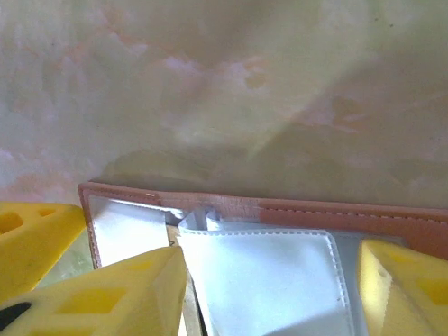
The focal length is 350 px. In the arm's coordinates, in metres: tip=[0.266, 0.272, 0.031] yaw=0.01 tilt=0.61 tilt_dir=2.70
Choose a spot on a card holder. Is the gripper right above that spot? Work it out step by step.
Card holder: at (379, 223)
Going straight down, the gripper lands at: (293, 238)
Offset right in the image ≈ 0.023 m
Offset up in the image ≈ 0.008 m
Image right, in the arm's axes = (cos(yaw), sin(yaw)) = (cos(0.01), sin(0.01)) = (1.000, 0.010)
Image up, in the arm's axes = (-sin(yaw), cos(yaw)) = (-0.010, 1.000)
Move = offset right · image right + offset up · image up = 0.023 · (1.000, 0.010) + 0.008 · (-0.010, 1.000) = (0.023, 0.008) m
New position = tip + move = (0.266, 0.272) + (0.023, 0.008) = (0.289, 0.280) m
Distance to move = √(0.023² + 0.008²) = 0.024 m
Lined up (within 0.02 m)? 0.024 ≥ 0.02, so no
